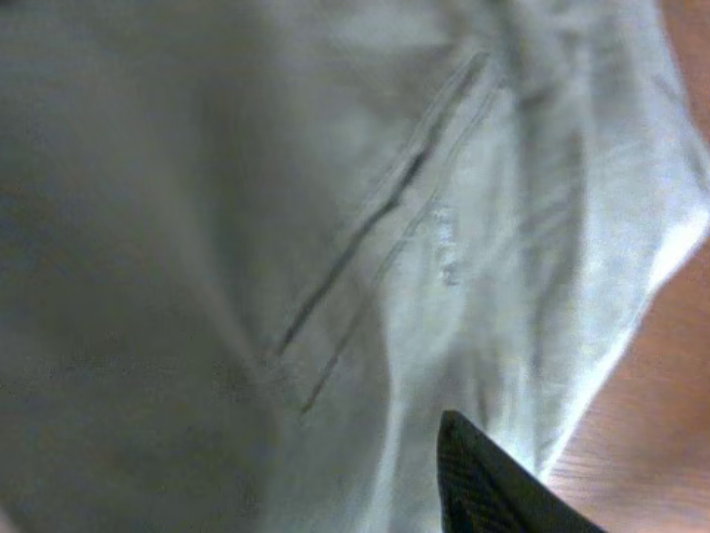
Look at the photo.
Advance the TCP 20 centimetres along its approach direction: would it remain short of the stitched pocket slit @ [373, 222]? no
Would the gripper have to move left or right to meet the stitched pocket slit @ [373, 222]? right
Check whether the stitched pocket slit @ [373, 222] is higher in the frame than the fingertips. yes
